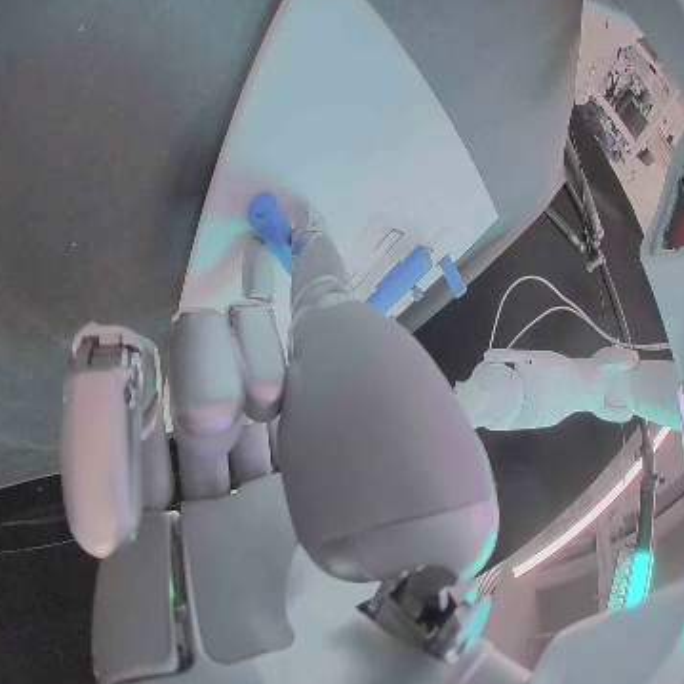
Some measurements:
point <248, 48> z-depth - 5.4 cm.
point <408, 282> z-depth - 20.6 cm.
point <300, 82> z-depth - 6.9 cm.
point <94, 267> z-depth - 7.4 cm.
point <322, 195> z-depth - 12.0 cm.
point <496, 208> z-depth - 29.1 cm.
